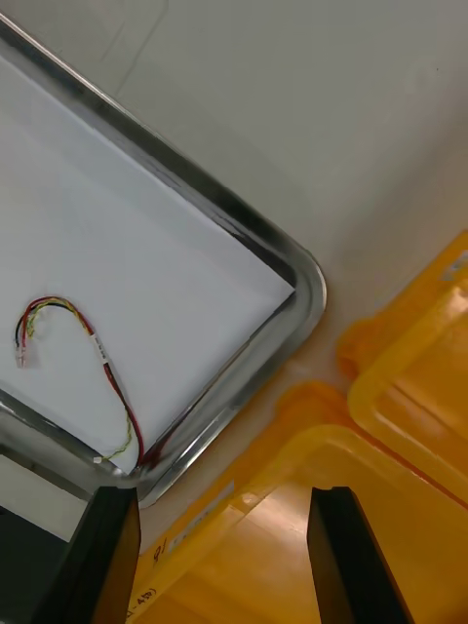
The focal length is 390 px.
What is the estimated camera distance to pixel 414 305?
0.750ft

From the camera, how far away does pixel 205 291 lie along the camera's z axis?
0.268 m

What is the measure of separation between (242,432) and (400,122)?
24.6cm

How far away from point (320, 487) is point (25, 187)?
12.61 inches

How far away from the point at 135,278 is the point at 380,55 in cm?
20.2

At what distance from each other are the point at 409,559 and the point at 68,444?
0.322 meters

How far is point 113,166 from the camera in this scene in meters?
0.242

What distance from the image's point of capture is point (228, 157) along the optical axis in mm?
240

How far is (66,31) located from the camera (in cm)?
21.9

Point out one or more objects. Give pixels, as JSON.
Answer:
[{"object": "cable", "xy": [97, 345]}]

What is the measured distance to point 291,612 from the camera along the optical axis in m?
0.382

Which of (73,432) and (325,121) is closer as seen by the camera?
(325,121)

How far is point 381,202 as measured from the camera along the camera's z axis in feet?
0.808

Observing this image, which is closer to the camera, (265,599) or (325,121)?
(325,121)

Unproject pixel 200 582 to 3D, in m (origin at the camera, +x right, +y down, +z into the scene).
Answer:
(-0.025, 0.265, 0.373)

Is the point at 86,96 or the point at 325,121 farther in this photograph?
the point at 325,121

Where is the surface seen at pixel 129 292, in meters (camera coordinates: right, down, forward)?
(-0.068, -0.013, 0.271)

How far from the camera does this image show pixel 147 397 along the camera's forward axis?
30.0cm
